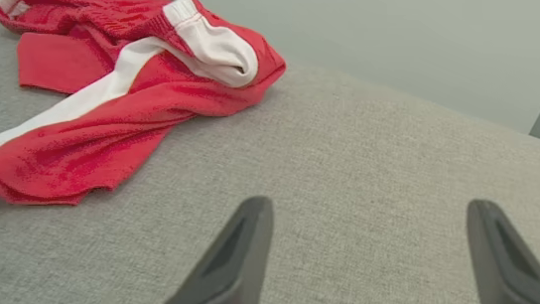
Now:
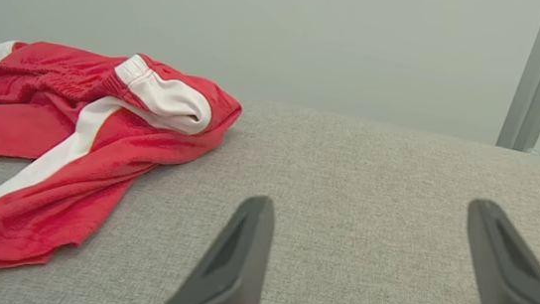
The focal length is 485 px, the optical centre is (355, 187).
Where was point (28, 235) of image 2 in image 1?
[60, 173]
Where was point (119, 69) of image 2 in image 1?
[167, 9]
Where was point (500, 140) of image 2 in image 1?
[535, 129]
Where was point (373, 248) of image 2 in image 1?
[414, 229]
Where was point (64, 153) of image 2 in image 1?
[101, 91]
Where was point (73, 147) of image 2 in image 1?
[111, 86]
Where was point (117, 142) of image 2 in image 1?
[157, 86]
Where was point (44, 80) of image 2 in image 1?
[85, 13]
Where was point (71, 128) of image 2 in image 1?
[110, 66]
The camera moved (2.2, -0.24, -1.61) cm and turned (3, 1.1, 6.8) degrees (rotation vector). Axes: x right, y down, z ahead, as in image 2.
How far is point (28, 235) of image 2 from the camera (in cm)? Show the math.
Match in image 1: (60, 173)
Lens distortion: too large to triangulate
Depth by eye ~ 24.7 cm
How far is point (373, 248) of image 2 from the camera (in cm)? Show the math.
Match in image 1: (414, 229)
Lens distortion: small
Without the rotation = (414, 229) rotated by (-3, -1.1, -6.8) degrees = (411, 248)
Disparity in x = 411 - 373 = 38 px
Pixels from centre = 411 - 355 = 56 px
Depth = (focal length * move right - pixels from centre * move ahead) / disparity = (485 * 2.2 - 56 * (-1.61)) / 38 = (1067 - (-90.16)) / 38 = 1157.16 / 38 = 30.5 cm
